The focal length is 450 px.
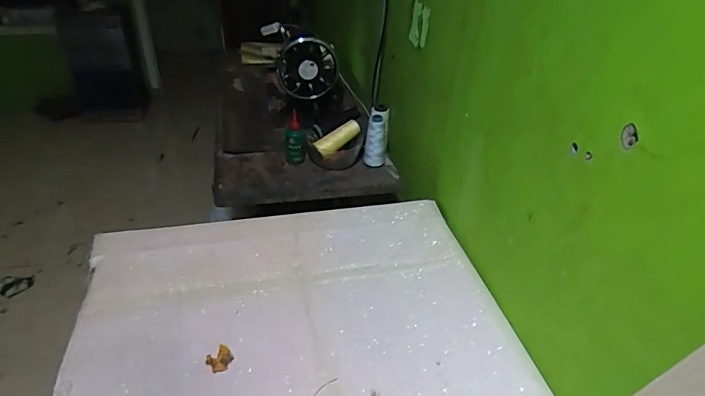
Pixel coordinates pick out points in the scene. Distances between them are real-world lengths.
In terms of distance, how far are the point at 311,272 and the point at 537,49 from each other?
455mm

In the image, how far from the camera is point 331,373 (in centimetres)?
58.8

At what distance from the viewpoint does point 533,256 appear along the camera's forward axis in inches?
23.34

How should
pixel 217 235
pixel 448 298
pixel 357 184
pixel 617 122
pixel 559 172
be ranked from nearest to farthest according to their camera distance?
pixel 617 122 → pixel 559 172 → pixel 448 298 → pixel 217 235 → pixel 357 184

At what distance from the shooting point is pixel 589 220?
1.601ft

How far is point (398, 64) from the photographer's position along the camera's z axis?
107.5 centimetres

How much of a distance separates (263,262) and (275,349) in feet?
0.550

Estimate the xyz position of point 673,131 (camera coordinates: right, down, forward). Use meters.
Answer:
(0.275, -0.057, 0.388)

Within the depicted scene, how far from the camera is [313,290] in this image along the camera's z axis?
703 millimetres

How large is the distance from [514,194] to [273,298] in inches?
15.17

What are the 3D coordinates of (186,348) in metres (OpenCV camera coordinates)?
(-0.226, 0.204, 0.616)

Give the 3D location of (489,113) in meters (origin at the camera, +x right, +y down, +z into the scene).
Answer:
(0.206, -0.127, 0.682)

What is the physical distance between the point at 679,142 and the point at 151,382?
623 mm

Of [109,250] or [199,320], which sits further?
[109,250]

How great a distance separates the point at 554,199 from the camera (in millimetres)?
534

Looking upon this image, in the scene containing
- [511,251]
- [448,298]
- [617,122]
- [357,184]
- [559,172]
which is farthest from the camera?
[357,184]

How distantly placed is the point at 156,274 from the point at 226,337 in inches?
6.96

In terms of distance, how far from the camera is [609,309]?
1.617 ft

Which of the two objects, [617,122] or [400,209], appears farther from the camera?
[400,209]

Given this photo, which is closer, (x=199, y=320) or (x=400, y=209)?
(x=199, y=320)

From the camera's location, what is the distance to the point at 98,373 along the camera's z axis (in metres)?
0.576

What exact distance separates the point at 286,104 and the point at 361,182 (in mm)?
301

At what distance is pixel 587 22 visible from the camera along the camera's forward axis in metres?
0.464
